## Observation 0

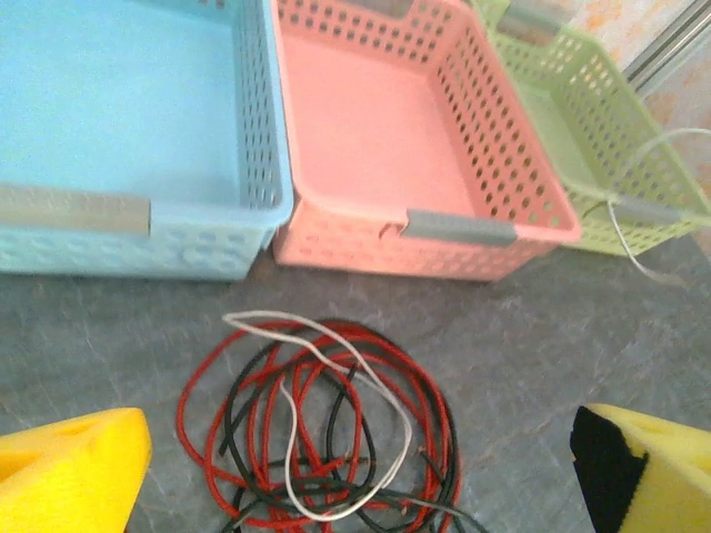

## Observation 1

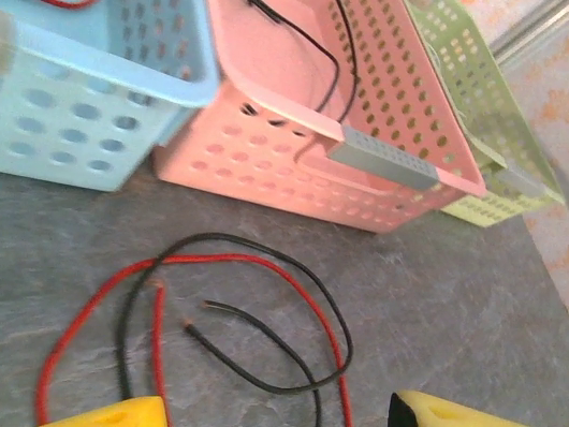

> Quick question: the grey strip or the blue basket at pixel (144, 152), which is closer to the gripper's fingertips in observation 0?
grey strip
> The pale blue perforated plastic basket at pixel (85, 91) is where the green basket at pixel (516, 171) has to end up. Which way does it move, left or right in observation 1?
left
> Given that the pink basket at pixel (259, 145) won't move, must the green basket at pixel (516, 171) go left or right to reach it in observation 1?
left
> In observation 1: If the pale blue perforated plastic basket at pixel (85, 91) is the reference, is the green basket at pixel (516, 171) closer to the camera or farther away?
farther
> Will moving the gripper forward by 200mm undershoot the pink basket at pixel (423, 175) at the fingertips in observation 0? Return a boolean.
True
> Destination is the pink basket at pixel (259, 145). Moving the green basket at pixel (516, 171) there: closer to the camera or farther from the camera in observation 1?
closer
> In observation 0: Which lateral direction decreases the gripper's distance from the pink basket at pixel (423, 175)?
right
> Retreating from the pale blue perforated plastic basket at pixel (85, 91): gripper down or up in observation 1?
down
